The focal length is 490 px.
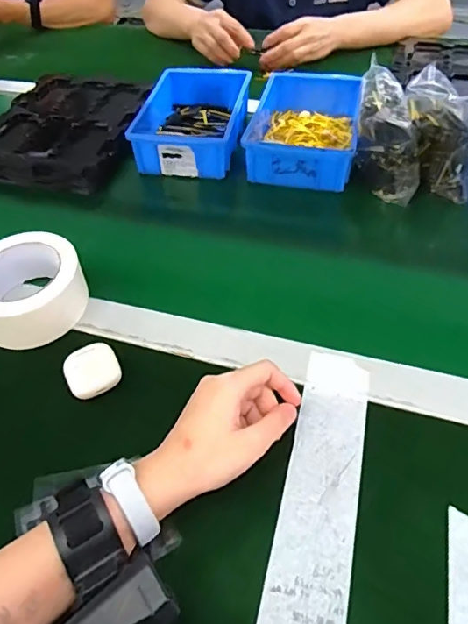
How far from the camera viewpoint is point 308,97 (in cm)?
71.3

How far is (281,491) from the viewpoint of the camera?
1.275 feet

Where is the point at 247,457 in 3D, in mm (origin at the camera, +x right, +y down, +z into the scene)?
(8, 100, 366)

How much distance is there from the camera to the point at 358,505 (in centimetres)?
38.4

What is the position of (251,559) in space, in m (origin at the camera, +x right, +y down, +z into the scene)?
(0.009, 0.166, 0.363)

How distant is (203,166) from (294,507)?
423mm

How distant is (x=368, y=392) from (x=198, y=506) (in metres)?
0.167

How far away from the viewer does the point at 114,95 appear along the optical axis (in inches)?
30.53

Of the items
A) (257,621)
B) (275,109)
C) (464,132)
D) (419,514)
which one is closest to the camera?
(257,621)

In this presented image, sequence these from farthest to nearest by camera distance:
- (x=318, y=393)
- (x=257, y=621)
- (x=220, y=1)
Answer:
(x=220, y=1)
(x=318, y=393)
(x=257, y=621)

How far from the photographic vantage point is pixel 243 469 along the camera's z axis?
0.365 metres

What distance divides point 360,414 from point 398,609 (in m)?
0.131

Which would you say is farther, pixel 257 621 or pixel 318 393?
pixel 318 393

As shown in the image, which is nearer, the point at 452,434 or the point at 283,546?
the point at 283,546

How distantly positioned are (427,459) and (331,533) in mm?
93

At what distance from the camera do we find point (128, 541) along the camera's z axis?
0.339 m

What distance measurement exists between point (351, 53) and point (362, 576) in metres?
0.861

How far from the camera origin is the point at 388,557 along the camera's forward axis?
0.362m

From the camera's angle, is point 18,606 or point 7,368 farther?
point 7,368

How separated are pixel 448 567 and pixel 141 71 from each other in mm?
992

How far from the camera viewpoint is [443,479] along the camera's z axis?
15.50 inches

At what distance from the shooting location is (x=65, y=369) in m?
0.434

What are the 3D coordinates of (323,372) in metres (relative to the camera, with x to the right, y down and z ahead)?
(0.076, 0.050, 0.451)
